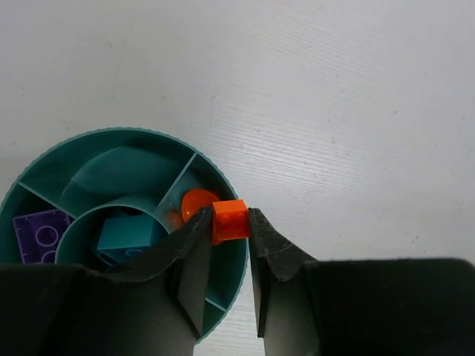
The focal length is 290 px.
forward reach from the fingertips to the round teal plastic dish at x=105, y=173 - 7 cm.
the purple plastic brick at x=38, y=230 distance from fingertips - 12 cm.
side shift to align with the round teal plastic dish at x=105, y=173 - 10 cm left.
